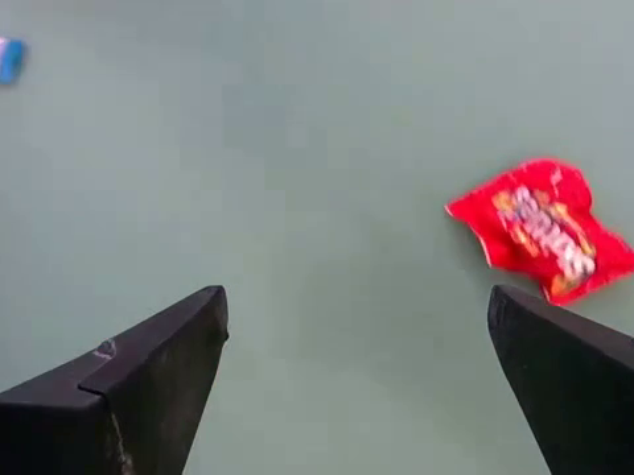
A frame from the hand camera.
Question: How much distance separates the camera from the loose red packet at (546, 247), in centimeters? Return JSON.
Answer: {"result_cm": 22.1}

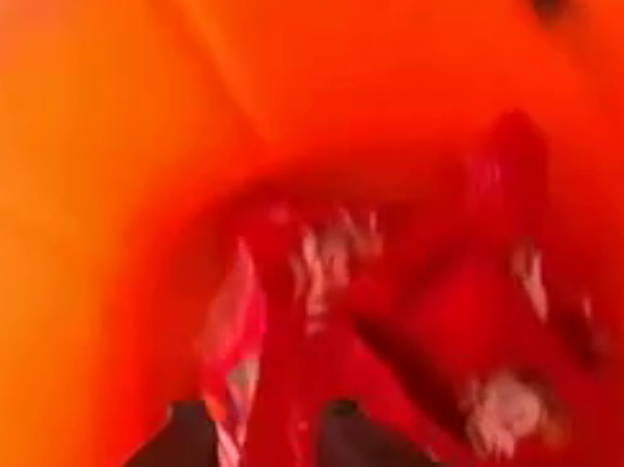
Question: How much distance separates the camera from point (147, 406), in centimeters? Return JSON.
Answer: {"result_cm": 23.3}

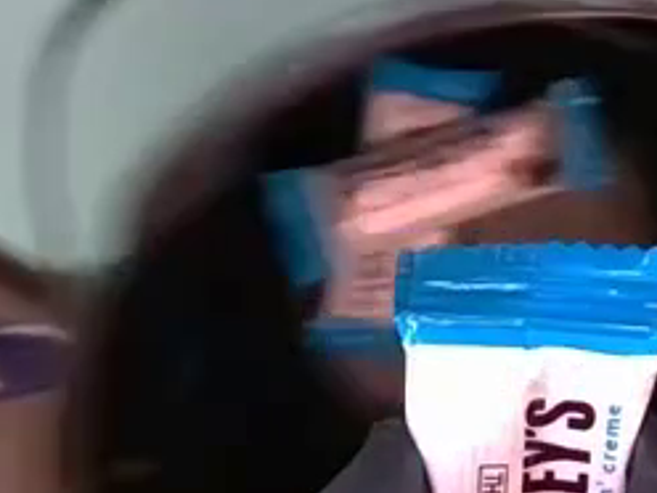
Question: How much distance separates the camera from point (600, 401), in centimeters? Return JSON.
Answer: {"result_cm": 8.7}

